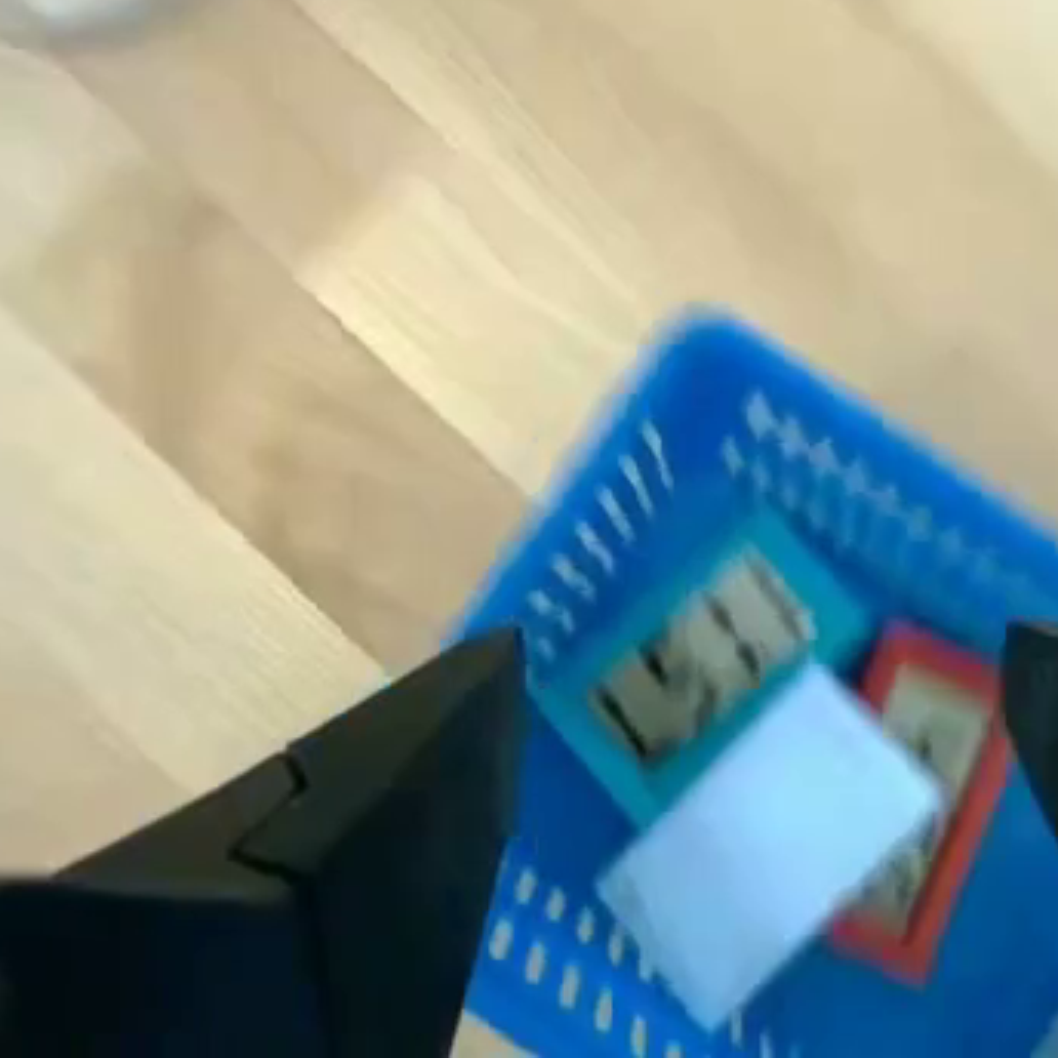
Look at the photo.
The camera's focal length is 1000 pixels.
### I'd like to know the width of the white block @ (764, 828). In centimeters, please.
3.4 cm.

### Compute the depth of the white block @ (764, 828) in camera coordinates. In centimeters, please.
18.5 cm.

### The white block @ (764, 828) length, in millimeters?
62 mm.

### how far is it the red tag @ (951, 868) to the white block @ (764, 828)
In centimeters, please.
4.4 cm.

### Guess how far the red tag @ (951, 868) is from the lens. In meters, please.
0.201 m.

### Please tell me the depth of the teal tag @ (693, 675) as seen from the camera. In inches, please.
8.0 in.

